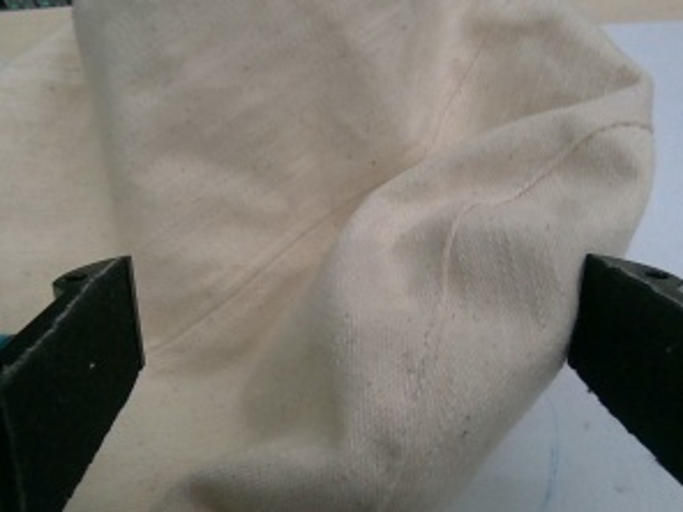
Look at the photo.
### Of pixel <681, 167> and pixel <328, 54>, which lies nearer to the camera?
The nearer one is pixel <328, 54>.

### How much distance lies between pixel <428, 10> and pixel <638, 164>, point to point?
The distance is about 8.7 centimeters.

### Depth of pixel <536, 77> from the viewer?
Roughly 15.7 centimeters from the viewpoint.

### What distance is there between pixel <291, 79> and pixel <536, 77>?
They're about 7.5 centimeters apart.

